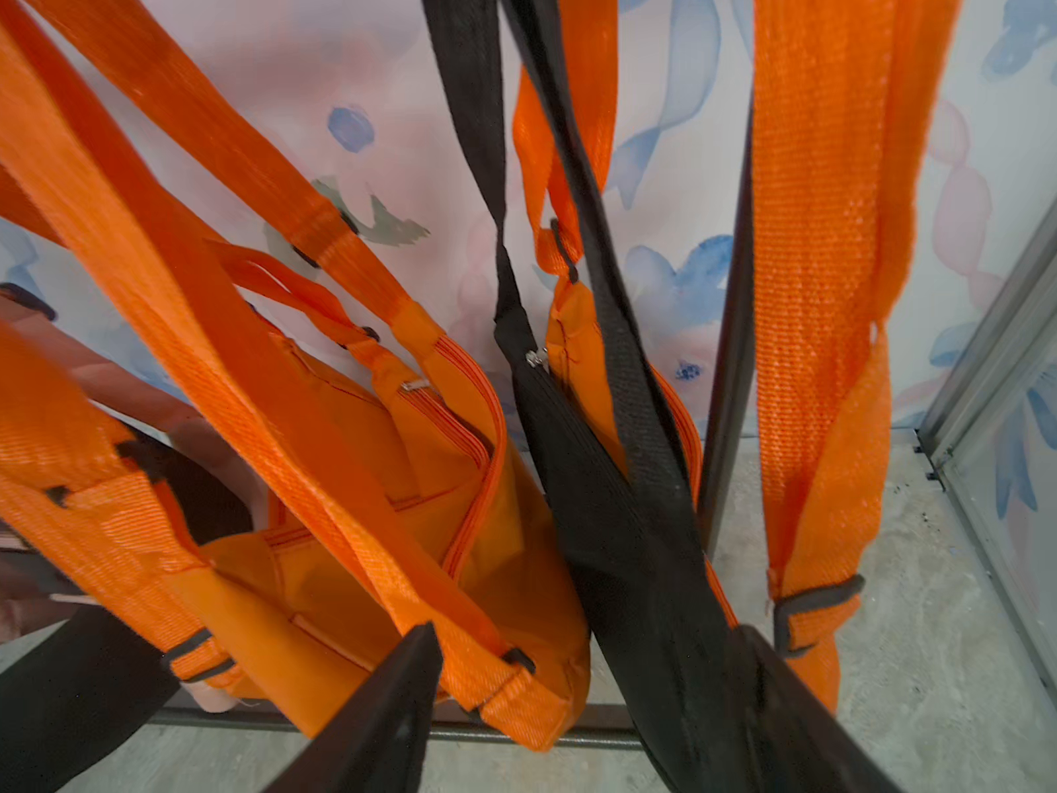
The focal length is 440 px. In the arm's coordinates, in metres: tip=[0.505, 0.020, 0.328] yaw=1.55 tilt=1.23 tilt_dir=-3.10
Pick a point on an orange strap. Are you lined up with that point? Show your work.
Orange strap: at (848, 61)
Going straight down, the gripper lands at: (658, 792)
Error right in the image ≈ 0.053 m
Error up in the image ≈ 0.053 m
Image right, in the arm's axes = (cos(yaw), sin(yaw)) = (cos(1.55), sin(1.55)) = (0.021, 1.000)
Image up, in the arm's axes = (-sin(yaw), cos(yaw)) = (-1.000, 0.021)
Move = error right * image right + error up * image up = 0.053 * (0.021, 1.000) + 0.053 * (-1.000, 0.021) = (-0.052, 0.054) m
Goal = tip + move = (0.505, 0.020) + (-0.052, 0.054) = (0.453, 0.074) m
Distance to move = sqrt((-0.052)^2 + 0.054^2) = 0.075 m
Lined up (within 0.02 m)? 0.075 >= 0.02, so no
